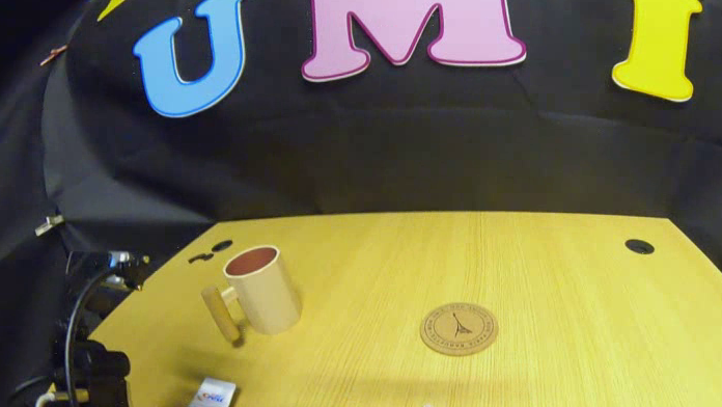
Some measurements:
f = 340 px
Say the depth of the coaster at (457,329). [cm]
34 centimeters
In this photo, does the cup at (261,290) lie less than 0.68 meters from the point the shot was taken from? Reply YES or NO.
YES
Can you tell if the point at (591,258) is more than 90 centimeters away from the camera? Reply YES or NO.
NO
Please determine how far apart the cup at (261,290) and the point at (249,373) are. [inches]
4 inches
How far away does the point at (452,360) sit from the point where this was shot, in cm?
29 centimeters
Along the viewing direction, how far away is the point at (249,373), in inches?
13 inches
